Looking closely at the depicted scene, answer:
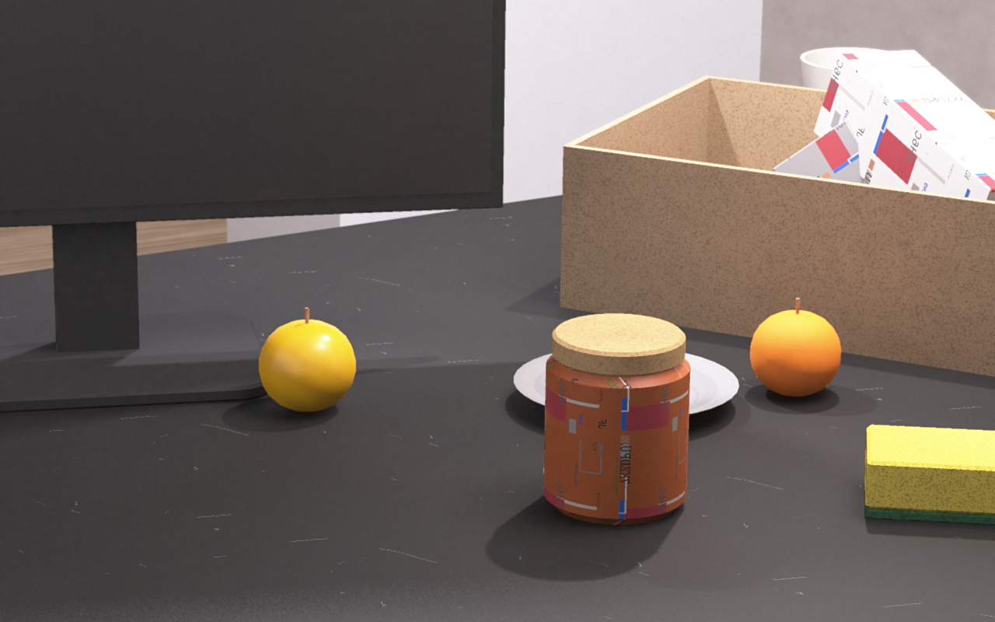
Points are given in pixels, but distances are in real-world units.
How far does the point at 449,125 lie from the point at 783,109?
402 millimetres

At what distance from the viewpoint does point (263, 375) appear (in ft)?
6.134

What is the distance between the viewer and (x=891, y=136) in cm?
207.1

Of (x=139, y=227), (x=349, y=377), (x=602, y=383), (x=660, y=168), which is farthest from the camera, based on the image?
(x=139, y=227)

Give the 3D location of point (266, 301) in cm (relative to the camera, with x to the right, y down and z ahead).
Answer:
(-16.8, -0.7, 211.5)

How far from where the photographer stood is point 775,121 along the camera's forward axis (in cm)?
227.4

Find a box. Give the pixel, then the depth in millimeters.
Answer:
(911, 125), 2050 millimeters

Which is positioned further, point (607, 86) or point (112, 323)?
point (607, 86)

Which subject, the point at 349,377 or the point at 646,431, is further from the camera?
the point at 349,377

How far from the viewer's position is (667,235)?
2056mm

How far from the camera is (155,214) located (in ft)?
6.359

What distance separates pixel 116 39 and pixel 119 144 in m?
0.070

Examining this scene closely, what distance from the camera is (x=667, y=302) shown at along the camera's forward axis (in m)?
2.070

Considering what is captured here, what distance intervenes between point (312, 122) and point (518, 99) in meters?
1.415

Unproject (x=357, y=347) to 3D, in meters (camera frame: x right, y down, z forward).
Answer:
(-0.097, 0.025, 2.015)

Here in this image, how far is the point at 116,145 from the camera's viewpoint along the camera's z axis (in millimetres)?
1919

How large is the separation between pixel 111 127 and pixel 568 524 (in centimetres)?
43.8

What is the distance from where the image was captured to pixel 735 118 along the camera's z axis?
228.8 centimetres
